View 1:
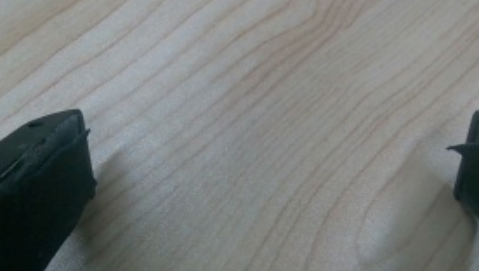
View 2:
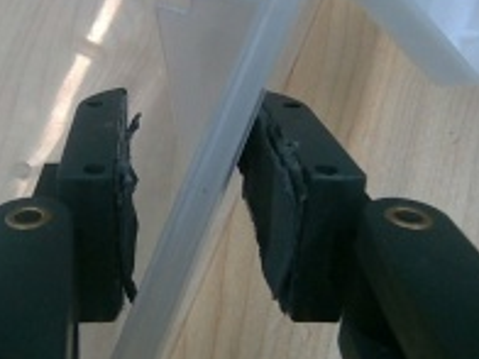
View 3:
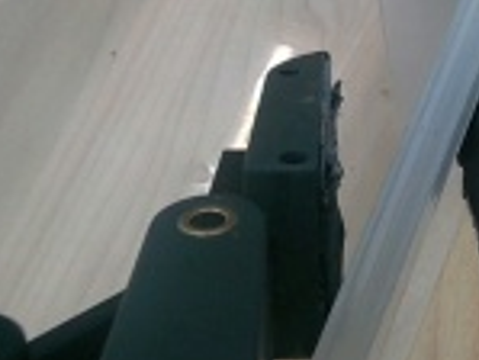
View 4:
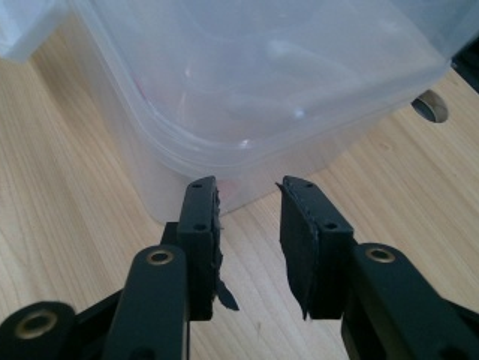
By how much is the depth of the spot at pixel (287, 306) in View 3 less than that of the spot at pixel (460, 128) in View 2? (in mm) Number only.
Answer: 103
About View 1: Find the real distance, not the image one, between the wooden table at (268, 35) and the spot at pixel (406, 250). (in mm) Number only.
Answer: 70
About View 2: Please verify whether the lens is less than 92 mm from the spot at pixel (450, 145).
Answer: no
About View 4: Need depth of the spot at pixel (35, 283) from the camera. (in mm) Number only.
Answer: 178
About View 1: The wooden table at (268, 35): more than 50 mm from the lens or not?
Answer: yes
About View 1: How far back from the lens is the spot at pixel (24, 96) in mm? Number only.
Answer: 107
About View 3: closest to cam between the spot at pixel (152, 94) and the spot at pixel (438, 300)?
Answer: spot at pixel (438, 300)
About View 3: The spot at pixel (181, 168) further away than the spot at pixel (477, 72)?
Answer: yes
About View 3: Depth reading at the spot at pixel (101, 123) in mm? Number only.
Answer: 214
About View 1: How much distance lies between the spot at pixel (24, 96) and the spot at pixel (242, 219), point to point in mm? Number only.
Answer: 71
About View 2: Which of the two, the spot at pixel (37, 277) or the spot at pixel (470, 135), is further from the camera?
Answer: spot at pixel (470, 135)
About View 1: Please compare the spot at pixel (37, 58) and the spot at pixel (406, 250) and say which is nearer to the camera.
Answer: spot at pixel (406, 250)
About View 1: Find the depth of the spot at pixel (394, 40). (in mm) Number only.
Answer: 113
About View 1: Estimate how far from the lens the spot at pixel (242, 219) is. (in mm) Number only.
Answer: 94
